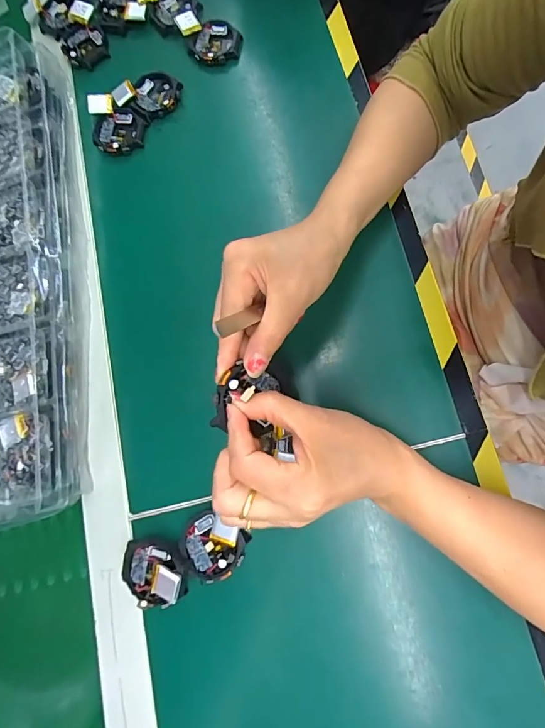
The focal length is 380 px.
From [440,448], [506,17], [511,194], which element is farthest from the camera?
[511,194]

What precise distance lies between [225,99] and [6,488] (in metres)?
0.402

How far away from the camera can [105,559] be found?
0.349 metres

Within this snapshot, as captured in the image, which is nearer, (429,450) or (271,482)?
(271,482)

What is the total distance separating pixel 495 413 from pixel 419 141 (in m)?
0.302

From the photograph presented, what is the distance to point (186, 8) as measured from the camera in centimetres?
38.5

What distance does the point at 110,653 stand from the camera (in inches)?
13.47

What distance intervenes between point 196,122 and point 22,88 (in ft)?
0.543

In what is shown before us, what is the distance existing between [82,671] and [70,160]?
56.9 cm

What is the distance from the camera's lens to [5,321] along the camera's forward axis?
1.157 feet

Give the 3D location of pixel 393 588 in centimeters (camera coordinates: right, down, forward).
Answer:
(9.3, 16.5, 30.0)

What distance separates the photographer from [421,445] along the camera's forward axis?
1.004 ft

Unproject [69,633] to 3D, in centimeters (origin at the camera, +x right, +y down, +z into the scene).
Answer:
(-22.8, 30.3, 50.0)

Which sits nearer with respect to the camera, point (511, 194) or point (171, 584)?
point (171, 584)

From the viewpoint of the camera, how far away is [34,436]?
336 mm

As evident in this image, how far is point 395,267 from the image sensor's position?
0.328 meters

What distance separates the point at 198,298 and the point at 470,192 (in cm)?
106.0

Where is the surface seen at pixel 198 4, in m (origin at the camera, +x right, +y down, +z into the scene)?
(-0.078, -0.388, 0.382)

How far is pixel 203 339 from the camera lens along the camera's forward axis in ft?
1.260

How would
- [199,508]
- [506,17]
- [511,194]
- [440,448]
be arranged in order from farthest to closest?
[511,194]
[199,508]
[440,448]
[506,17]

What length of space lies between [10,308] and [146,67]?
0.926 feet

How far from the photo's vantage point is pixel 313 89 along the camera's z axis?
0.371m
